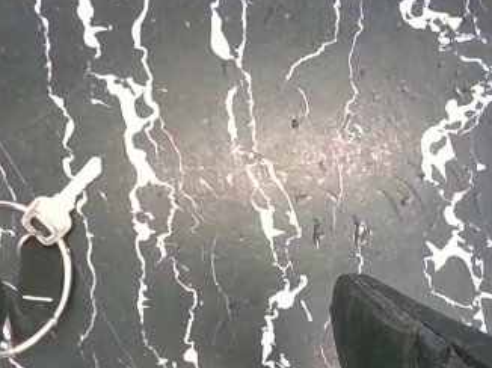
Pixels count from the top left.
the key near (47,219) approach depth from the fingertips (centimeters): 11
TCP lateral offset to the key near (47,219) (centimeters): left by 6
